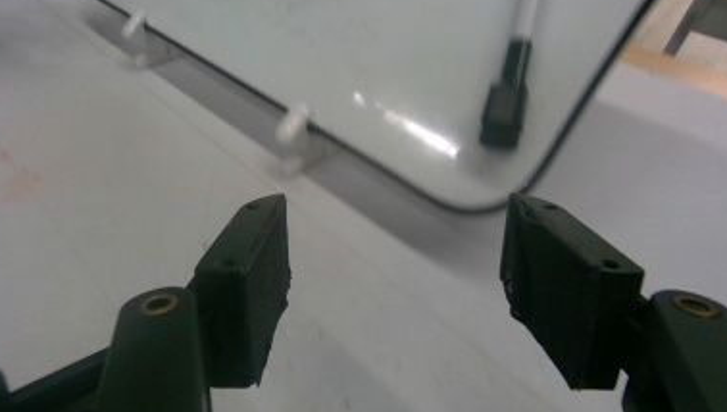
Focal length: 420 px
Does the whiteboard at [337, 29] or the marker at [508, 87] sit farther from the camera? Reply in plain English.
Ranking the whiteboard at [337, 29] and the marker at [508, 87] by depth, the farther comes out as the whiteboard.
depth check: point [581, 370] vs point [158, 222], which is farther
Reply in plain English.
In terms of distance to the camera, between point [581, 370] and point [158, 222] the larger belongs to point [158, 222].
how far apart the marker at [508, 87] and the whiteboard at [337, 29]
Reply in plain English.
The vector from the marker at [508, 87] to the whiteboard at [337, 29] has a length of 10.0 cm.
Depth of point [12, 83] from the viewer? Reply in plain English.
Seen from the camera, point [12, 83] lies at a depth of 28.7 cm.
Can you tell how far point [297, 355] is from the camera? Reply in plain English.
From the lens, point [297, 355] is about 16.4 cm away.
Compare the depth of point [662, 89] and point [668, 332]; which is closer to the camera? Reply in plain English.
Measured from the camera, the closer of point [662, 89] and point [668, 332] is point [668, 332].
